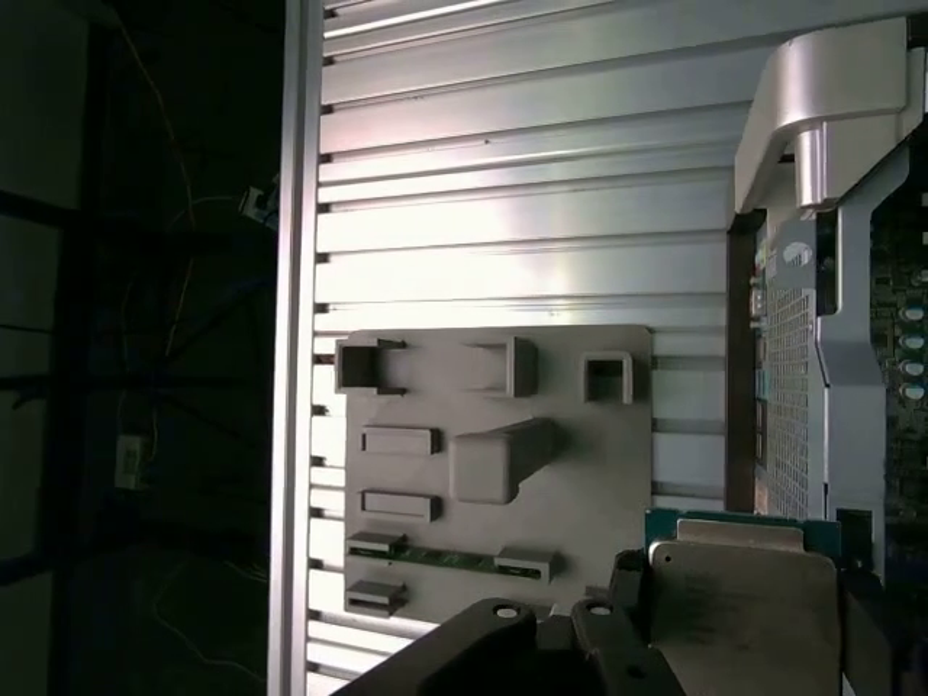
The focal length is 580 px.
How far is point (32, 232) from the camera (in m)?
1.541
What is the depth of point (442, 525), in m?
0.367
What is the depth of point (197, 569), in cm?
145.9
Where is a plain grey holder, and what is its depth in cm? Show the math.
Location: (490, 460)
Edges: (502, 428), (505, 503)
Span in the image = √((505 - 502)² + (503 - 428)²) = 75 px
Real span ≈ 3.1 cm
Distance = focal length × real span / span in the image = 580 × 3.1 / 75 = 24.0 cm
